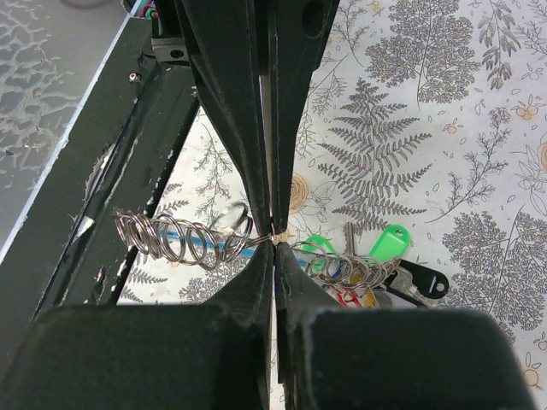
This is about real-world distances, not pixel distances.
The distance from the spot at (211, 81) to the spot at (57, 377) is 95mm.
The distance from the spot at (317, 352) to the spot at (98, 153) is 361mm.
The distance from the spot at (14, 138) to the spot at (79, 294) is 196mm.
Judging by eye, the spot at (98, 153) is 335mm from the camera.
Looking at the spot at (14, 138) and the spot at (79, 294), the one further back is the spot at (14, 138).
Depth comparison of the spot at (370, 16) and the spot at (57, 377): the farther is the spot at (370, 16).
